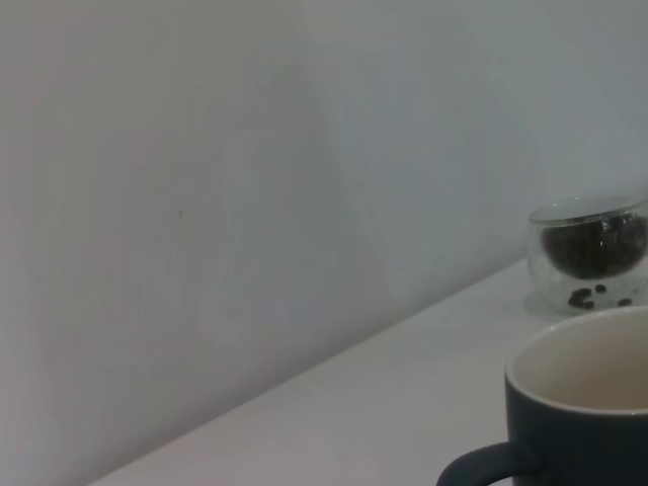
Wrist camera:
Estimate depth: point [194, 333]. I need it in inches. 18.3
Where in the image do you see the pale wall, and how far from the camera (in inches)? [253, 152], 18.9 inches
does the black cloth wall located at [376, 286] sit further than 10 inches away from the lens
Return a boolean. not in this picture
